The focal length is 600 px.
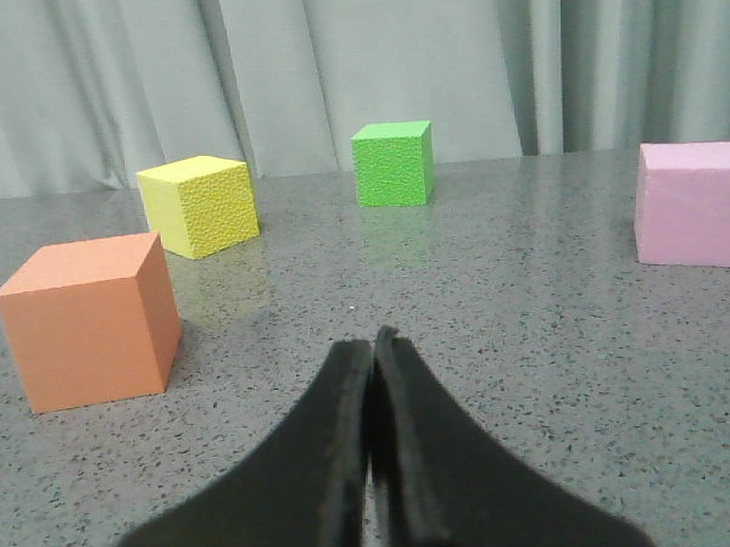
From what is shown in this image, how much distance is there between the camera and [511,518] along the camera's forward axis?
63 millimetres

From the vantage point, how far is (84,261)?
288 millimetres

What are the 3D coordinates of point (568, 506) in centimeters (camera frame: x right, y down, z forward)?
(2.2, 2.5, 6.6)

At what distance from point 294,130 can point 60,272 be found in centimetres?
37.9

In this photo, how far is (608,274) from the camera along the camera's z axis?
13.94 inches

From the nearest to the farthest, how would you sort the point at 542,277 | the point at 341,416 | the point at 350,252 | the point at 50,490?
the point at 341,416 → the point at 50,490 → the point at 542,277 → the point at 350,252

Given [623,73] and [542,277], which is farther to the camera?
[623,73]

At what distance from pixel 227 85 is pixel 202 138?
0.199ft

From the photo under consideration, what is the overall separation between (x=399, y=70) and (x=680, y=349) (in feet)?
1.38

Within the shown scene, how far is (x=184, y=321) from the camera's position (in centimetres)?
35.8

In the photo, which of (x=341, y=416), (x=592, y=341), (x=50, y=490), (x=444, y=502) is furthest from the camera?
(x=592, y=341)

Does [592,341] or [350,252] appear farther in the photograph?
[350,252]

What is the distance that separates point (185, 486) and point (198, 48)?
1.590 ft

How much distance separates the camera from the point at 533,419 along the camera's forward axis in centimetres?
24.6

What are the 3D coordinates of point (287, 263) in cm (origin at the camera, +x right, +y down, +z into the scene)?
(-5.5, -0.7, 42.1)

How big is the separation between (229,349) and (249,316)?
0.114 feet

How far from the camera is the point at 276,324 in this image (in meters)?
0.34

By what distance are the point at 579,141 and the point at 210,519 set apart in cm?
65.4

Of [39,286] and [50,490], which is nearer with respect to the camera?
[50,490]

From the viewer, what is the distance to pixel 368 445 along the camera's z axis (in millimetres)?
108

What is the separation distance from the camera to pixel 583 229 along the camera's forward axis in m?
0.42

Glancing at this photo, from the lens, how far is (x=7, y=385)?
0.31 metres

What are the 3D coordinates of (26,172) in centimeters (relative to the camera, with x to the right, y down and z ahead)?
(-37.2, -11.2, 66.0)
